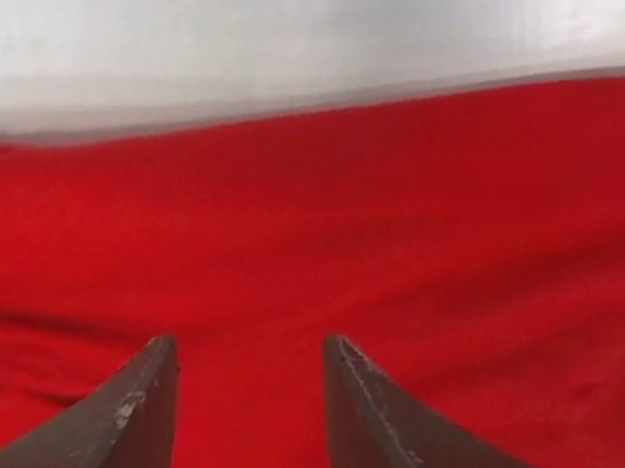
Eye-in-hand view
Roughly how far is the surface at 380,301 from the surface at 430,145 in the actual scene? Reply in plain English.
Close to 6 cm.

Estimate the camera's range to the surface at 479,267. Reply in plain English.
About 24 cm.

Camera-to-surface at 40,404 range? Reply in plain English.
The camera is 31 cm from the surface at 40,404.

